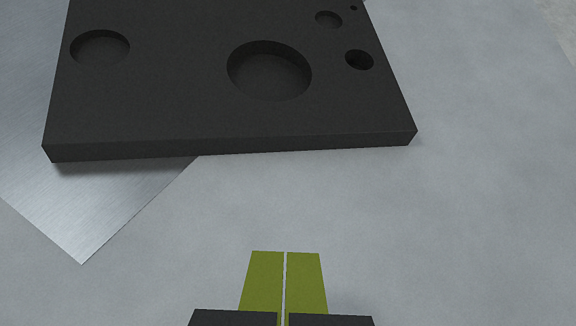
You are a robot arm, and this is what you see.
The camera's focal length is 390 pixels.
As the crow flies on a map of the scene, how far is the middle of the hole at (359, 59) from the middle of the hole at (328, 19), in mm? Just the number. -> 43
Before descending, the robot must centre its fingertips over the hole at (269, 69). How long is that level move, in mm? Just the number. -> 137
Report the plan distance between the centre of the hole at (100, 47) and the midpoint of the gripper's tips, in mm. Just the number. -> 173
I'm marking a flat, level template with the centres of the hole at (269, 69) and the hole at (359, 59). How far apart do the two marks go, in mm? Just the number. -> 63
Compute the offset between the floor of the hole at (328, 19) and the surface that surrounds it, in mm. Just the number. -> 4
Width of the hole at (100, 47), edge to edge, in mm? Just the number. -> 33
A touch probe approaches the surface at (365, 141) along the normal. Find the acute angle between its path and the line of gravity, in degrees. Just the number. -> 90
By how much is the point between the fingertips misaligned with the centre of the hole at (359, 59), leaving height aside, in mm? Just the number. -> 165
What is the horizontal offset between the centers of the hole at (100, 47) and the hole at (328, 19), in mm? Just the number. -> 153
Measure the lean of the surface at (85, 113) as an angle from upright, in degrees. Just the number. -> 90
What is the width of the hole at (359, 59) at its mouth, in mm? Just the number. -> 20
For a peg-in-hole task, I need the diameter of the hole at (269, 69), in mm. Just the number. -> 54
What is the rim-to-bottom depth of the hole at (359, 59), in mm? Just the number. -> 14
